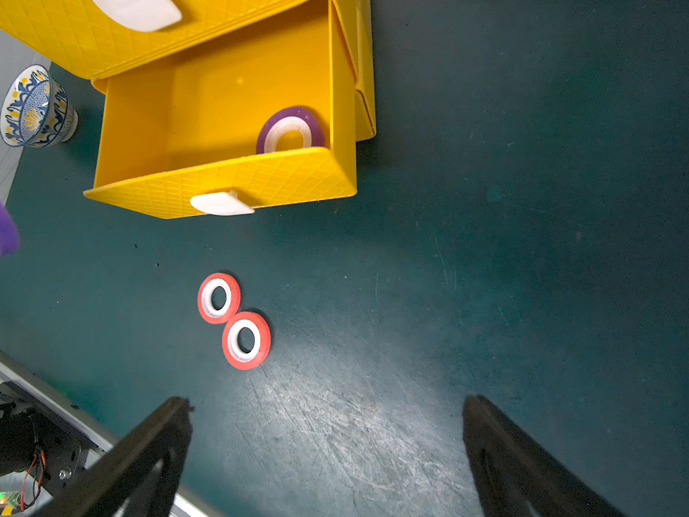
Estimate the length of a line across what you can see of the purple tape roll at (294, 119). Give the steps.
Real size ≈ 4.6 cm
Edges: (260, 132), (319, 125)
Size in the image = √((319 - 260)² + (132 - 125)²) = 59 px
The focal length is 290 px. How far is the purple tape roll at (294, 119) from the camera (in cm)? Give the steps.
Distance from the camera = focal length · real size / size in the image = 290 · 4.6 / 59 = 22.6 cm
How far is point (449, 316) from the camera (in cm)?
24.5
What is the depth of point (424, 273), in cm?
25.7
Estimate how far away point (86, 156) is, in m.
0.451
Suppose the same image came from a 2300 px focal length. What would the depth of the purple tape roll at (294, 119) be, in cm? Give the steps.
Distance from the camera = focal length · real size / size in the image = 2300 · 4.6 / 59 = 179.3 cm
